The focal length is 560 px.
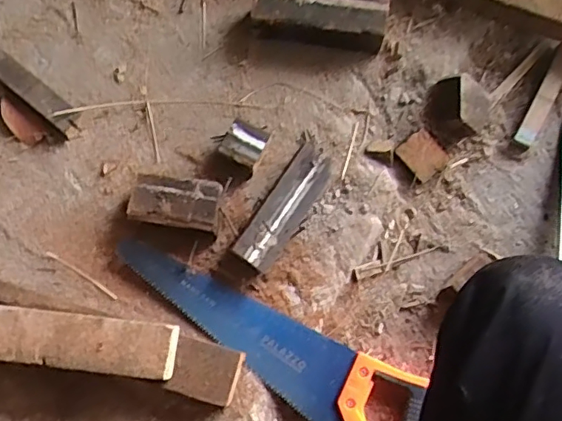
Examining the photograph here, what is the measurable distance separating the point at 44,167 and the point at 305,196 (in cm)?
33.5

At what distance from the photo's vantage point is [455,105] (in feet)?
2.37

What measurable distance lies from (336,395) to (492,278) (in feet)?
0.97

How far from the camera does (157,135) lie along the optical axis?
722 mm

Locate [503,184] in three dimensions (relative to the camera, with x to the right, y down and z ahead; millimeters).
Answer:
(296, -35, 744)

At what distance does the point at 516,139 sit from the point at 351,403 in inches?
16.31

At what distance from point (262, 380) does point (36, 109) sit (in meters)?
0.43

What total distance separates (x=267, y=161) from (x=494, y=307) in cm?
36.7

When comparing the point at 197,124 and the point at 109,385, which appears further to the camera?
the point at 197,124

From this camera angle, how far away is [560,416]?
38.7 centimetres

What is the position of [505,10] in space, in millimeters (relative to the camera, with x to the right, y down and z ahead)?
(302, -269, 752)

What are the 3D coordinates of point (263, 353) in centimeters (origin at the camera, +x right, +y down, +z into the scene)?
(-2.0, 16.6, 65.0)

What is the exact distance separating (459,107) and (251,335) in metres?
0.39

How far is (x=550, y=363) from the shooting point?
380 mm

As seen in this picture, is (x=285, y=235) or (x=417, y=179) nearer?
(x=285, y=235)

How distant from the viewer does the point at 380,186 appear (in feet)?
2.33

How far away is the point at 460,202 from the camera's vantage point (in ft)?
2.41

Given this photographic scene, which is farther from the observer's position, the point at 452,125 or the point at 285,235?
the point at 452,125

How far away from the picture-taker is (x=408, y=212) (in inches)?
28.48

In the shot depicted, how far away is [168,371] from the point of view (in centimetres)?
57.8

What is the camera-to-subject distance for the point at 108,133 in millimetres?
722
